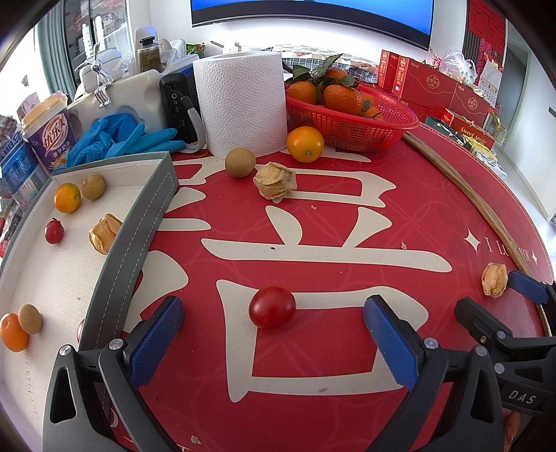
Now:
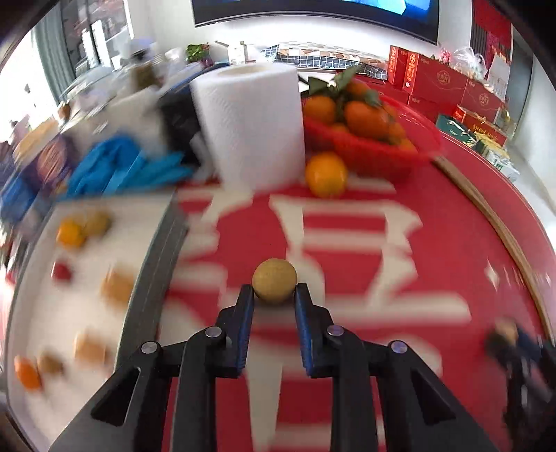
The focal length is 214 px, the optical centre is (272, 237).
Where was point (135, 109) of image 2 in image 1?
[138, 88]
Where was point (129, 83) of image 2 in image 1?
[134, 66]
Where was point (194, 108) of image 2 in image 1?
[191, 87]
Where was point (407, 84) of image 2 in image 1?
[397, 88]
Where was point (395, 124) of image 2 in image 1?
[371, 107]
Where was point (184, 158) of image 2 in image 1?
[178, 132]
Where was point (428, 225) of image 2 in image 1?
[403, 192]
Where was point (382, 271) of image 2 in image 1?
[357, 225]
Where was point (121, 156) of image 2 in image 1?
[120, 130]
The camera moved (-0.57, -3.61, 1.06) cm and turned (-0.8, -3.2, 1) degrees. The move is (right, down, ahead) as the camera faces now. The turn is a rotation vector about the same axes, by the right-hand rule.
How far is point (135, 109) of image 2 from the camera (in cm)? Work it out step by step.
Same point in image 1: (138, 88)
Lens distortion: too large to triangulate
Estimated depth: about 14.5 cm
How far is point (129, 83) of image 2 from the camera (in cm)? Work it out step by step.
Same point in image 1: (134, 66)
Lens distortion: too large to triangulate
Estimated depth: about 13.1 cm
